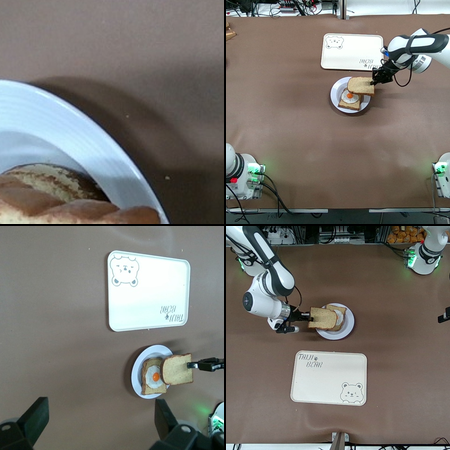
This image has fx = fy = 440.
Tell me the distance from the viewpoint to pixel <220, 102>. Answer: around 21cm
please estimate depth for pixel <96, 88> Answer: around 25cm
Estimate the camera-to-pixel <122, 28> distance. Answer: around 23cm
